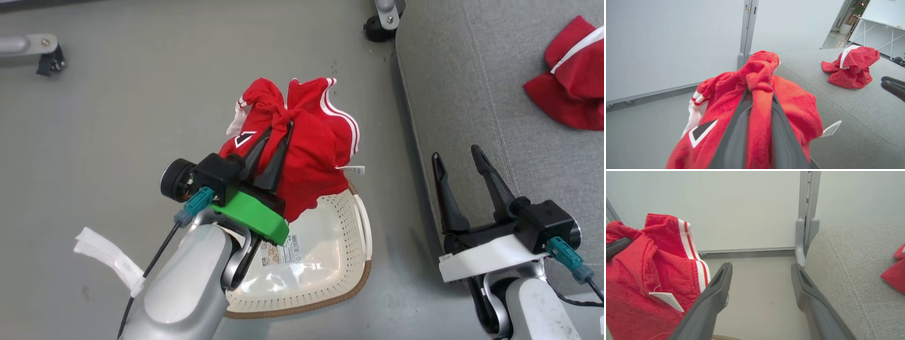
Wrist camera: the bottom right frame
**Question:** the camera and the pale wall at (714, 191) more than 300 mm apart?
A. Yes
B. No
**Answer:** A.

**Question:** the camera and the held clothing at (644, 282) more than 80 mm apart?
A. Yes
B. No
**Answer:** A.

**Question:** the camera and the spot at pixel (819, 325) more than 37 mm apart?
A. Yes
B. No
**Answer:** A.

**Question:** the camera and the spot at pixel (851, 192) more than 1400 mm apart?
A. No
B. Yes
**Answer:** A.

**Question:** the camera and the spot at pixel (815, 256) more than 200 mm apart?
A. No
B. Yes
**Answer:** B.

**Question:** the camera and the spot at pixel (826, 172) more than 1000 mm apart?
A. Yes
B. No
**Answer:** B.

